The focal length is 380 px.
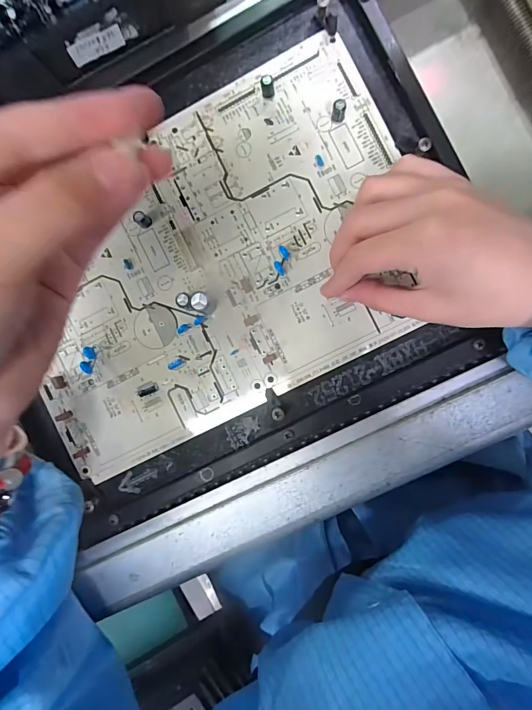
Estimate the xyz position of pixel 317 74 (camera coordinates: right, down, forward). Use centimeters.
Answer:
(3.4, -18.2, 24.9)

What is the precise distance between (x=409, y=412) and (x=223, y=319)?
0.133 meters

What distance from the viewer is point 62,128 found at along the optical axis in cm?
11.9

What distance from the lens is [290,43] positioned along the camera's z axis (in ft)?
0.826

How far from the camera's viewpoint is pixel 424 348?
9.66 inches

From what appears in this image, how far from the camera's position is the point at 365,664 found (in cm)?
19.6

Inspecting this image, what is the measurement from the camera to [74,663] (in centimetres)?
20.8

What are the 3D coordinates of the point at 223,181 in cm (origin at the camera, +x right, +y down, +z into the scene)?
(-2.9, -11.6, 25.6)

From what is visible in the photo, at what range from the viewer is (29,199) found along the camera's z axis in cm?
10.6

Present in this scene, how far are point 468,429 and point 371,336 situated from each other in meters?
0.080

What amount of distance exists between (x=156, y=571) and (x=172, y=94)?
31.5 cm

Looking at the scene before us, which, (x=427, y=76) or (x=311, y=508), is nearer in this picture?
(x=311, y=508)

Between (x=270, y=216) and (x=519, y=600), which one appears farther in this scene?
(x=270, y=216)

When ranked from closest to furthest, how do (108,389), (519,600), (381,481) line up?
(519,600), (381,481), (108,389)

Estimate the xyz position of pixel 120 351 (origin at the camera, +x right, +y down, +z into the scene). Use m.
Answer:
(-0.100, -0.002, 0.263)

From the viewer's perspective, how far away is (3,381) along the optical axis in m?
0.127

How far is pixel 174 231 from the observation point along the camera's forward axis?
259 mm

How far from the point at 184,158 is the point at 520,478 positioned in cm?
38.8

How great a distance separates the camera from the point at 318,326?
0.250m

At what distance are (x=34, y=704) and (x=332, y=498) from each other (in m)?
0.176

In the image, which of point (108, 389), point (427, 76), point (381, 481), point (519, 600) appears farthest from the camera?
point (427, 76)

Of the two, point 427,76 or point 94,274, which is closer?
point 94,274

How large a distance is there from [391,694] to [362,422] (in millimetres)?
135
